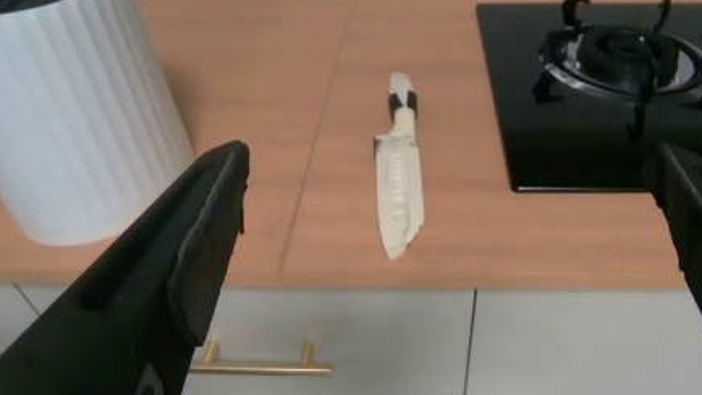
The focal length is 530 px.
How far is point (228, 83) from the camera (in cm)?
63.7
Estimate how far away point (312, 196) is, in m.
0.481
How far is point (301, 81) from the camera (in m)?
0.642
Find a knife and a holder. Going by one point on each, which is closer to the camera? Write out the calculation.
Knife: at (400, 169), depth ~ 49.2 cm
Holder: at (49, 88), depth ~ 34.9 cm
Compare the depths: 34.9 < 49.2
Answer: holder
